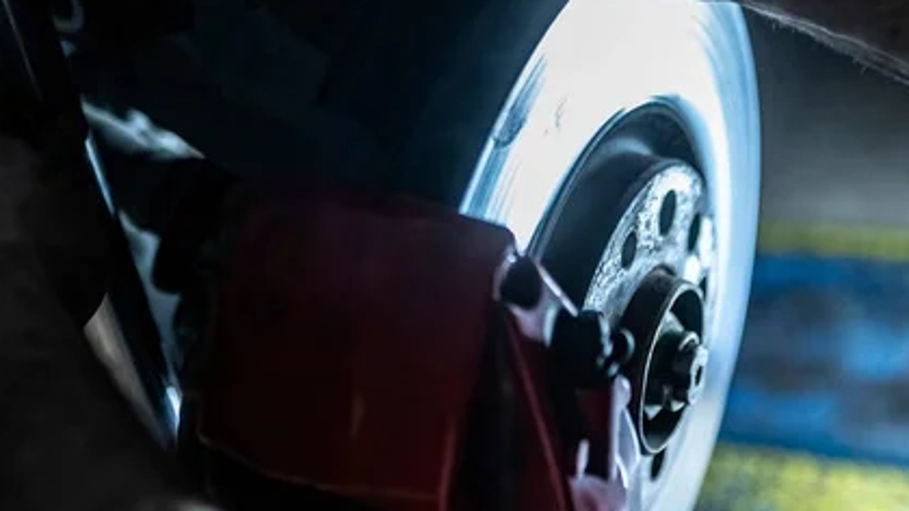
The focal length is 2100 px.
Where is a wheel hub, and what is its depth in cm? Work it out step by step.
Pixel: (643, 260)
Edges: (622, 118), (669, 442)
Span in the image = sqrt((669 - 622)**2 + (442 - 118)**2) = 327 px
Actual span ~ 15.5 cm
Depth = focal length * actual span / span in the image = 2100 * 15.5 / 327 = 99.5 cm
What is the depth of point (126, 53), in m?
0.924
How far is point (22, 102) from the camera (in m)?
0.863
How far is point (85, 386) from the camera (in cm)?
78.4
